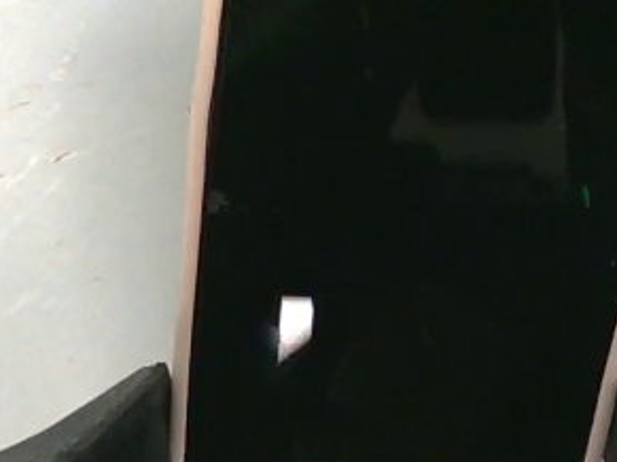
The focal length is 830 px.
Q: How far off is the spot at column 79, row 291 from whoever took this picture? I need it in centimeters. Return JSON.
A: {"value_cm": 15.8}
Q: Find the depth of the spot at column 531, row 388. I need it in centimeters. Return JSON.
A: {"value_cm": 13.6}
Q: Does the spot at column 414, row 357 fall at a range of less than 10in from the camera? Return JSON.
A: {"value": true}
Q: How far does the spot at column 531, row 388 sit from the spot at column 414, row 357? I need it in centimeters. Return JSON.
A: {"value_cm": 2.1}
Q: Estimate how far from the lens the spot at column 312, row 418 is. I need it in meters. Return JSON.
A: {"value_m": 0.142}
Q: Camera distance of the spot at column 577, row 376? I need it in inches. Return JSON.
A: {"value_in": 5.3}
